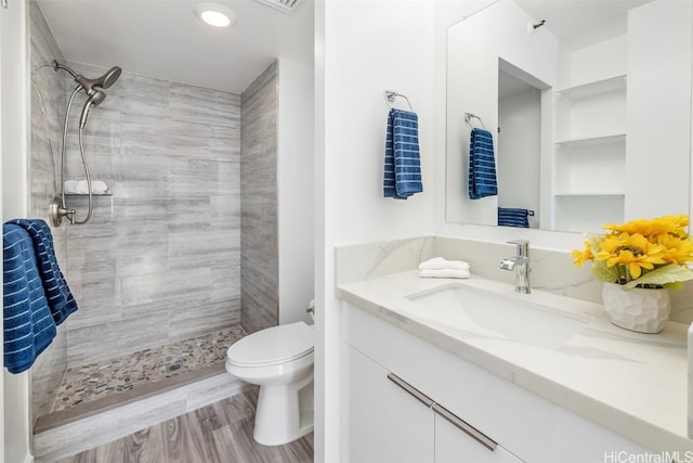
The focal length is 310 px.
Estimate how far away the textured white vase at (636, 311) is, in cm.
74.5
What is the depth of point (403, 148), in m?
1.224
